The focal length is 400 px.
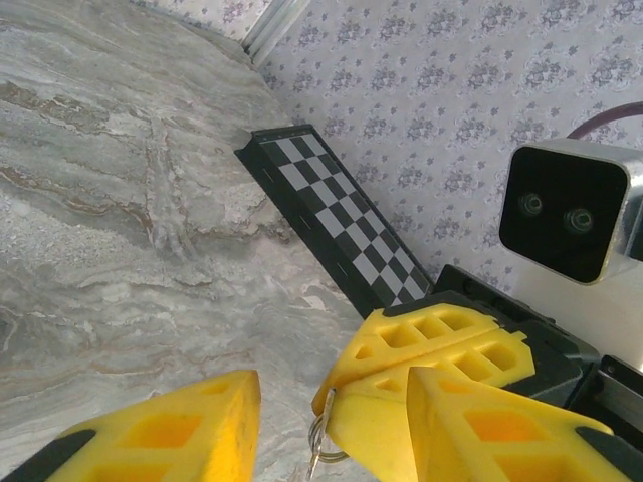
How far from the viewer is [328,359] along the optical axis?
0.45 m

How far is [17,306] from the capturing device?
0.854 feet

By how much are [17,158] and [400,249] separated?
50.8 centimetres

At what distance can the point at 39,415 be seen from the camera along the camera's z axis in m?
0.24

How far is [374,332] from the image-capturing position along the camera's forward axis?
0.12 metres

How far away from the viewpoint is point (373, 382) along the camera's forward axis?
10.5 cm

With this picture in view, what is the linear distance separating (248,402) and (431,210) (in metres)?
0.67

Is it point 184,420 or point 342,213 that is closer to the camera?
point 184,420

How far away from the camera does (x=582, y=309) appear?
14.5cm

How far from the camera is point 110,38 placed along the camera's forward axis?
48.6 cm

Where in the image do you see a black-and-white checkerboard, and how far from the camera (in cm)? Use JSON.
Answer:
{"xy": [343, 216], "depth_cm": 57.3}

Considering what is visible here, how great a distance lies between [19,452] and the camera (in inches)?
8.77

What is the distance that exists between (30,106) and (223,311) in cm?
25.4

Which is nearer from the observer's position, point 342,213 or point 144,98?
point 144,98

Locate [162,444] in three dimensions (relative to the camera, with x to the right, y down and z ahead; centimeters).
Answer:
(-3.0, 3.7, 7.1)

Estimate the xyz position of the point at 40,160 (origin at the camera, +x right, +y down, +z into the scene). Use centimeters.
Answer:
(-24.2, -6.9, 33.0)

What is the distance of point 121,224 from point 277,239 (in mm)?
194

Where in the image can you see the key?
[324,435]
